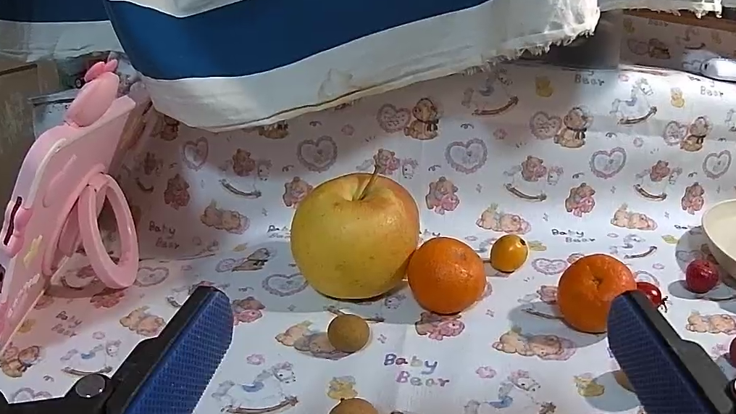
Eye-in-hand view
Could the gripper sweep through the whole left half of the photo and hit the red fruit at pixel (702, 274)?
no
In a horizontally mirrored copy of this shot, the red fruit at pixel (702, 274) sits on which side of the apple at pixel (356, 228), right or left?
left
